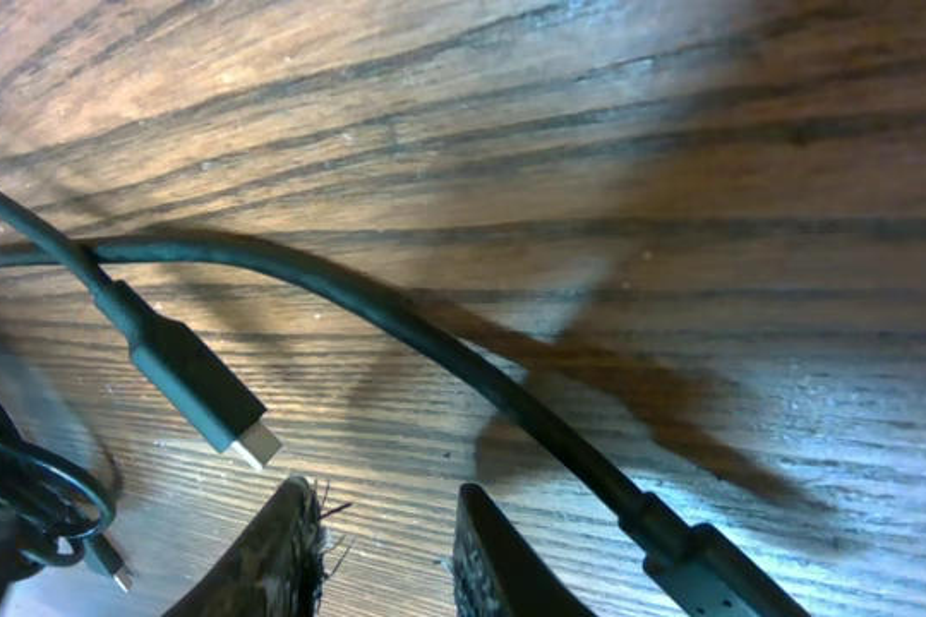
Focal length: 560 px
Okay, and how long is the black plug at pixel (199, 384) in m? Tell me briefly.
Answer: Somewhere around 0.039 m.
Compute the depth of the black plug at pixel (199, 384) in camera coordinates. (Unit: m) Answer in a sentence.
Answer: It's 0.089 m away.
